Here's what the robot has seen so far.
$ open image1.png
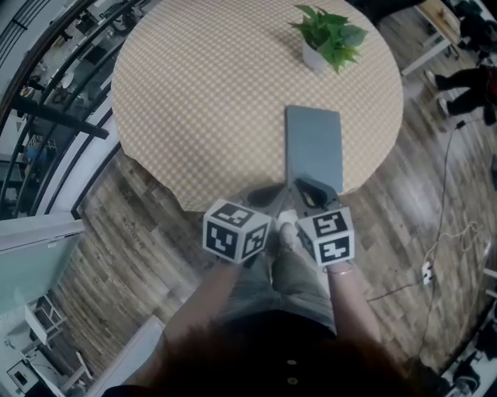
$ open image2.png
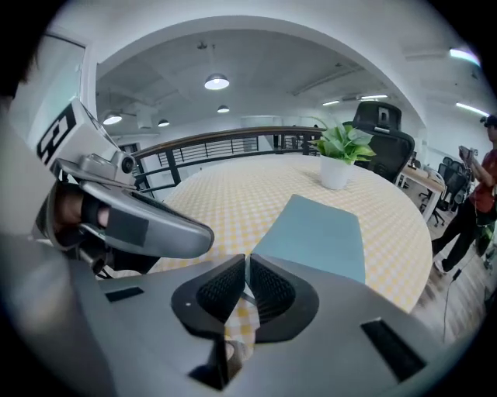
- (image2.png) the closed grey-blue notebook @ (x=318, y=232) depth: 6 inches
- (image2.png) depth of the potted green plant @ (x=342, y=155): 10 inches
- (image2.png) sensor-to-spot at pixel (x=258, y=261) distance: 4 inches
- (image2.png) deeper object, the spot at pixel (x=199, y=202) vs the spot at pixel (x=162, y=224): the spot at pixel (x=199, y=202)
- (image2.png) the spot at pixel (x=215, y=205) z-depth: 12 inches
